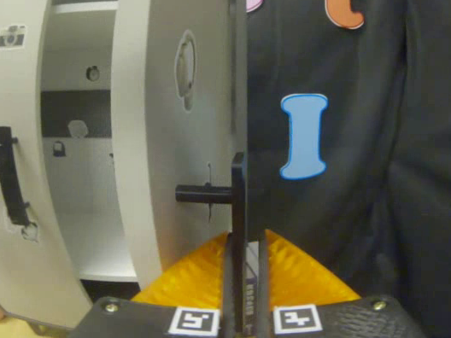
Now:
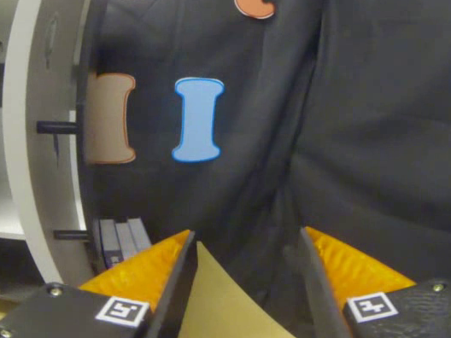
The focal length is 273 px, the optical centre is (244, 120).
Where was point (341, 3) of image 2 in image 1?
[420, 8]
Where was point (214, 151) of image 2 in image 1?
[321, 166]
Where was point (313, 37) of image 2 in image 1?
[401, 43]
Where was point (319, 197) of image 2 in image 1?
[418, 203]
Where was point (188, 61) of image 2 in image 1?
[291, 77]
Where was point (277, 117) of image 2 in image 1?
[377, 127]
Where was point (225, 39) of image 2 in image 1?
[322, 52]
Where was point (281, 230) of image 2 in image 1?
[377, 239]
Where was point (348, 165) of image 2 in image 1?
[447, 169]
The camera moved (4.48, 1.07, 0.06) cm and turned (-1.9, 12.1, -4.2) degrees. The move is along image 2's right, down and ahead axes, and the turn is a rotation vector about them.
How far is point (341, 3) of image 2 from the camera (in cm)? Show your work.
In image 1: (420, 8)
Lens distortion: too large to triangulate
Depth ~ 26.5 cm
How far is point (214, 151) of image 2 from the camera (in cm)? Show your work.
In image 1: (321, 166)
Lens distortion: too large to triangulate
Depth ~ 26.4 cm
